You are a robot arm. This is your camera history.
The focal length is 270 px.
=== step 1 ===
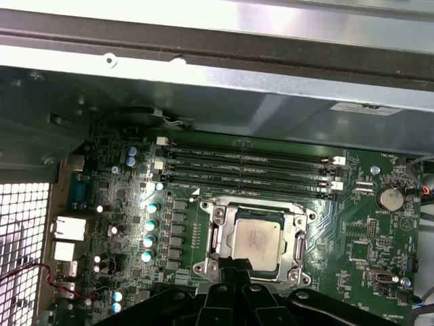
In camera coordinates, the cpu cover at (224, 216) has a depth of 0.230 m.
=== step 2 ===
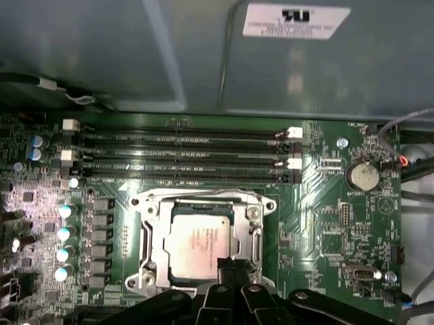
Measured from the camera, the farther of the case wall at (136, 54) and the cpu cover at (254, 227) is the cpu cover.
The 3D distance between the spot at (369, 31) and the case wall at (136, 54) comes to 0.089 m.
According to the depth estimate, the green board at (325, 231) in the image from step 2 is 0.189 m from the camera.
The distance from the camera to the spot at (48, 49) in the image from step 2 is 0.113 m.
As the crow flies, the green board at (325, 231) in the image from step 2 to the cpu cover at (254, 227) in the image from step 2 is 0.052 m.
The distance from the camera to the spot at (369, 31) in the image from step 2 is 0.086 m.
